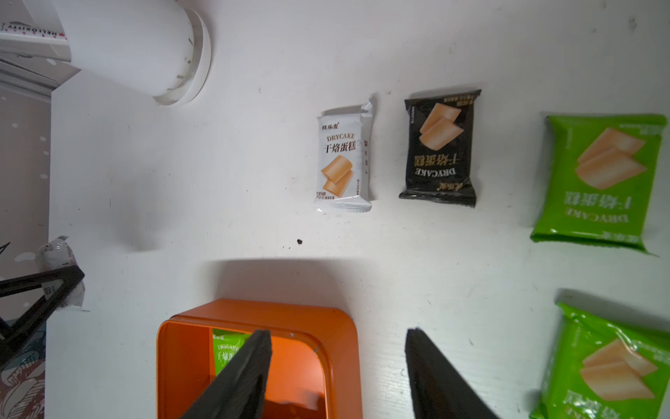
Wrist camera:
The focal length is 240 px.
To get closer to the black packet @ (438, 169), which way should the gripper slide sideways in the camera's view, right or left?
right
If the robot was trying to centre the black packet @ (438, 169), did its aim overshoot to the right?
no
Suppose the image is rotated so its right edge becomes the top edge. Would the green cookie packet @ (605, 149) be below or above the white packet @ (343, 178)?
above
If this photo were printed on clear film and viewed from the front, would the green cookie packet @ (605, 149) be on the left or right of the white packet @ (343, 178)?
right
